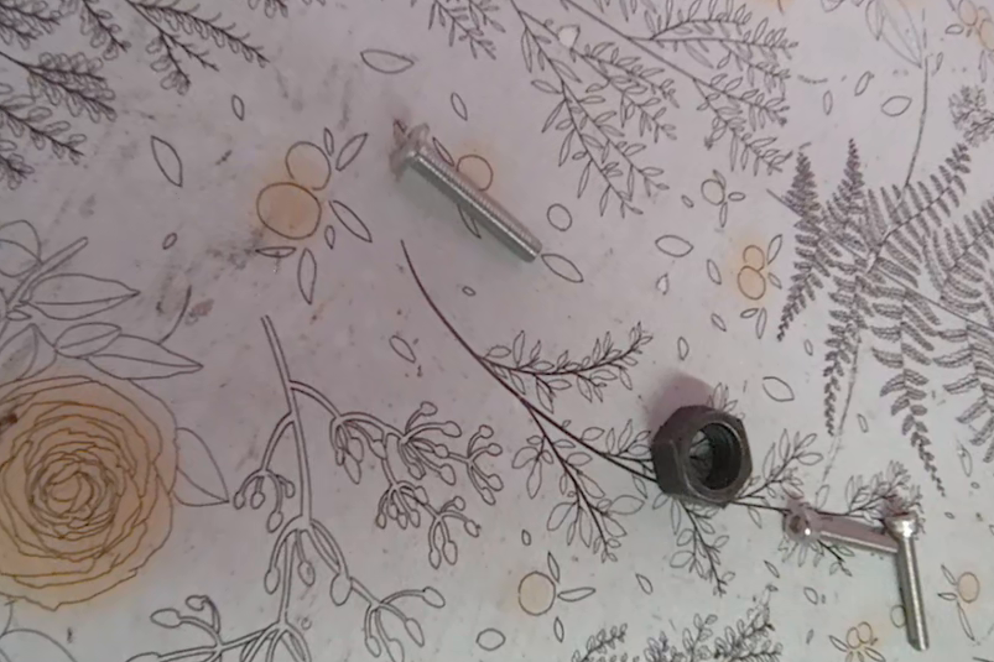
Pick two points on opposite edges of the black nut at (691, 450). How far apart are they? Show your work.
Real span ≈ 2.5 cm
Edge pixels: (653, 438), (750, 470)
Span in the image = sqrt((750 - 653)^2 + (470 - 438)^2) = 102 px
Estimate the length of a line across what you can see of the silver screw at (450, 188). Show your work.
Real span ≈ 3.6 cm
Edge pixels: (402, 140), (521, 259)
Span in the image = sqrt((521 - 402)^2 + (259 - 140)^2) = 168 px
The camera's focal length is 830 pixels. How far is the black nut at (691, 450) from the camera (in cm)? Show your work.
Distance = focal length * real span / span in the image = 830 * 2.5 / 102 = 20.3 cm
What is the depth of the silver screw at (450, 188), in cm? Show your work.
Distance = focal length * real span / span in the image = 830 * 3.6 / 168 = 17.8 cm
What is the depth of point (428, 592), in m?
0.176
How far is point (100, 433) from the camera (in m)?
0.155
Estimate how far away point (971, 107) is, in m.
0.255
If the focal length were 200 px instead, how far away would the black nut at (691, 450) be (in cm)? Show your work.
Distance = focal length * real span / span in the image = 200 * 2.5 / 102 = 4.9 cm
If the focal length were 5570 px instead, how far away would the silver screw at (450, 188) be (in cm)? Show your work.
Distance = focal length * real span / span in the image = 5570 * 3.6 / 168 = 119.4 cm
